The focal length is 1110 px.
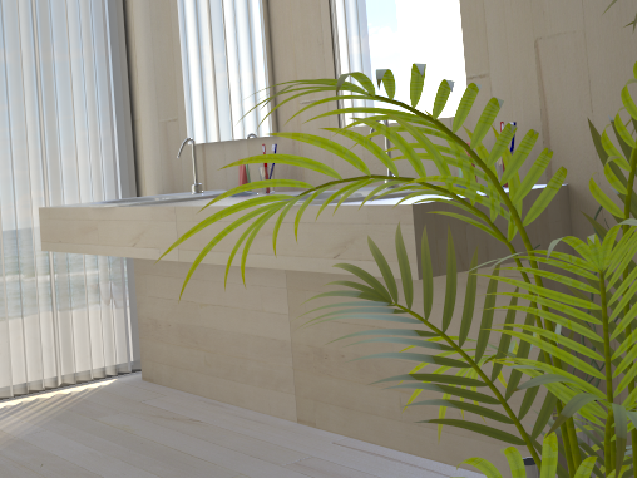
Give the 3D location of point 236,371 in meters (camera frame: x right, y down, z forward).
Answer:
(-0.30, 0.48, 4.20)

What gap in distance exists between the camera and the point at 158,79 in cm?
477

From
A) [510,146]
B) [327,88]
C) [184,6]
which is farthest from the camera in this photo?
[184,6]

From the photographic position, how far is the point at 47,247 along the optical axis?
4.56 m

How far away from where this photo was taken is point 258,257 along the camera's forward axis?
320cm

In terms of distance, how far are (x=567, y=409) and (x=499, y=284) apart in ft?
6.47

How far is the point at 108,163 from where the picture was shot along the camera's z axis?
486 centimetres

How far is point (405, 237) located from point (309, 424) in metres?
1.36

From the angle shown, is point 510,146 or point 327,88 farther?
point 510,146

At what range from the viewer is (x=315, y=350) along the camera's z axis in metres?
3.75

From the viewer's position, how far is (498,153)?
1233mm

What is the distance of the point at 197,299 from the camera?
439 cm

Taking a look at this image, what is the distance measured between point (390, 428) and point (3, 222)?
6.58 feet

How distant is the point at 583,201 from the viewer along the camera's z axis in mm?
2864

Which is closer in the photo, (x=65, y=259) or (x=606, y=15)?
(x=606, y=15)

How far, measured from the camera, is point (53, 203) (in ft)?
15.6

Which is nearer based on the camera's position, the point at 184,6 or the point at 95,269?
the point at 184,6

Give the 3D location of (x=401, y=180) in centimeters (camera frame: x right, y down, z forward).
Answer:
(10, -7, 135)

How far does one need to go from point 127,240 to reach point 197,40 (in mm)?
946

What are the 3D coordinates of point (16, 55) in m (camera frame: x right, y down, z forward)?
(-1.25, -0.76, 4.60)

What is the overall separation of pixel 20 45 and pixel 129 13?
0.56 meters

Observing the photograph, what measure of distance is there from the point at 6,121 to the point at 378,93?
1793 millimetres

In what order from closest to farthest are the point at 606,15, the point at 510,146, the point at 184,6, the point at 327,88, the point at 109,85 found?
the point at 327,88 → the point at 606,15 → the point at 510,146 → the point at 184,6 → the point at 109,85
